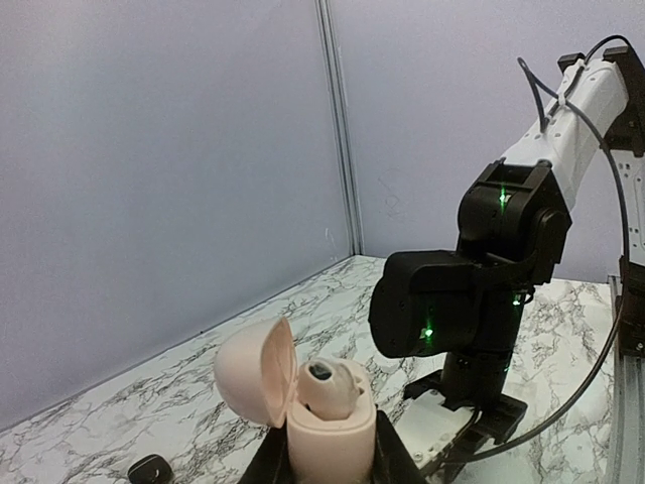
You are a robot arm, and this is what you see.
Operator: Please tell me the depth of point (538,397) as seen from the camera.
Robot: About 34.5 cm
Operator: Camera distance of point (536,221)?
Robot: About 19.4 cm
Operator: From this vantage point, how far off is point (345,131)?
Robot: About 96.7 cm
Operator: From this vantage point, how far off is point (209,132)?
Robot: About 66.7 cm
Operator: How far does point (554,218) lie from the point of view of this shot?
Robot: About 19.3 cm
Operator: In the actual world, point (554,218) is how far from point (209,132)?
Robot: About 66.5 cm
